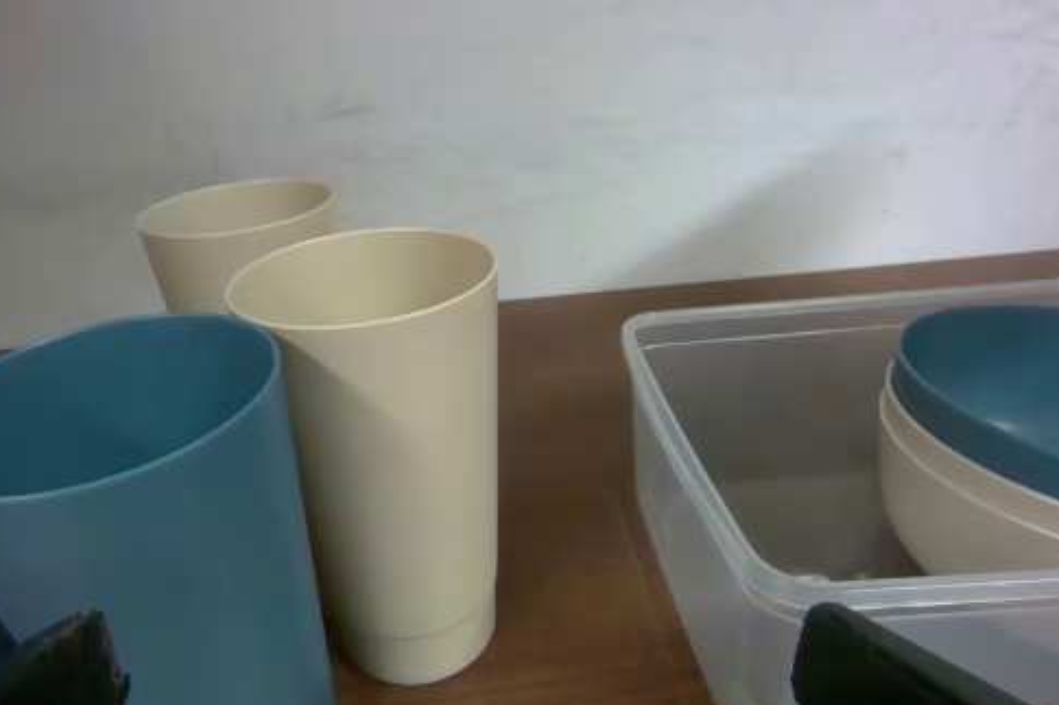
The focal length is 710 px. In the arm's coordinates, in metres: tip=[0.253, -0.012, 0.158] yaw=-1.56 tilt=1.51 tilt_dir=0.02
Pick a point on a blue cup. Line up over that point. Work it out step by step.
Blue cup: at (97, 448)
Going straight down, the gripper lands: below the picture
Error right in the picture ≈ -0.121 m
Error up in the picture ≈ 0.119 m
Picture right, in the arm's axes = (cos(yaw), sin(yaw)) = (cos(-1.56), sin(-1.56)) = (0.011, -1.000)
Picture up, in the arm's axes = (-sin(yaw), cos(yaw)) = (1.000, 0.011)
Move = error right × picture right + error up × picture up = -0.121 × (0.011, -1.000) + 0.119 × (1.000, 0.011) = (0.118, 0.122) m
New position = tip + move = (0.253, -0.012) + (0.118, 0.122) = (0.371, 0.110) m
Distance to move = √(0.118² + 0.122²) = 0.170 m
Lined up before the move (within 0.02 m)? 0.170 ≥ 0.02, so no
